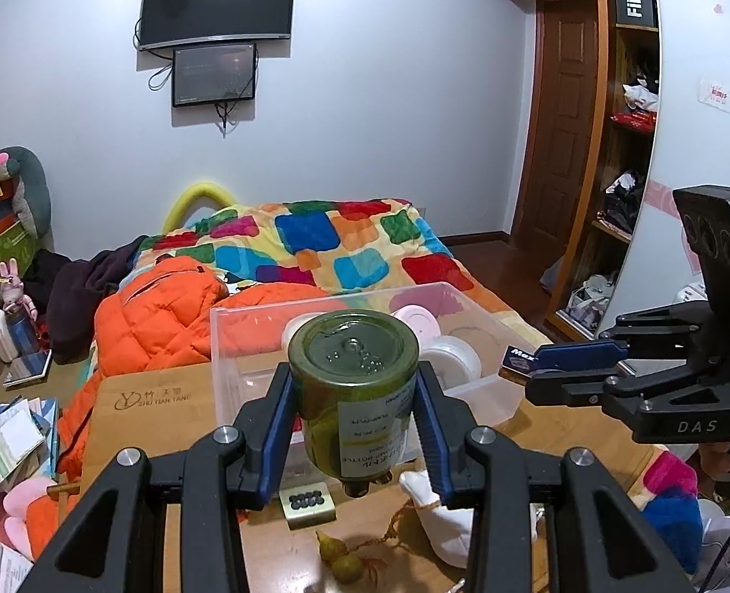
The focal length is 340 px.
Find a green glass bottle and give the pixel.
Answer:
(353, 392)

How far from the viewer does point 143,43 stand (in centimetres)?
93.5

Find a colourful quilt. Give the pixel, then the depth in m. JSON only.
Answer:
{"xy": [333, 249], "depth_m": 0.870}

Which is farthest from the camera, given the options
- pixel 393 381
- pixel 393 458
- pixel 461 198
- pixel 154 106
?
pixel 461 198

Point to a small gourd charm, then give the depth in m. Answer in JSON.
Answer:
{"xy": [340, 557], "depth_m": 0.160}

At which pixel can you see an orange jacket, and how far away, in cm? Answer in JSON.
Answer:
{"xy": [153, 315], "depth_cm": 38.7}

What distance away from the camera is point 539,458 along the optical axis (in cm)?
7.2

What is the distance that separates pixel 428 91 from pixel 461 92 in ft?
0.87

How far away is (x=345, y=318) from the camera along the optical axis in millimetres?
114

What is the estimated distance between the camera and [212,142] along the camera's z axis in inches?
55.24

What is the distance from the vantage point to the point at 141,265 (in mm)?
734

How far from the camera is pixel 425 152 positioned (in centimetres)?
193.4

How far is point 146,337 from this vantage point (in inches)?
14.51

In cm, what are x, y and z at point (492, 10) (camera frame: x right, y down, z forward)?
(88.2, -192.0, 154.0)

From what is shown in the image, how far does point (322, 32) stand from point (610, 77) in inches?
54.60

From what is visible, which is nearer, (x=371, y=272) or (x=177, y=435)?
(x=177, y=435)

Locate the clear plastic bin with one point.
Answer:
(225, 348)

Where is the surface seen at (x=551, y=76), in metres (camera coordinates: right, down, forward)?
(1.294, -1.485, 1.675)

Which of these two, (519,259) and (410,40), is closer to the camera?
(410,40)

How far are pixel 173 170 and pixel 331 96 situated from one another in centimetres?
89.1

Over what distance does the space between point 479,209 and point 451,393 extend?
7.904 ft

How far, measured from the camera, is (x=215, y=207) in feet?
5.13
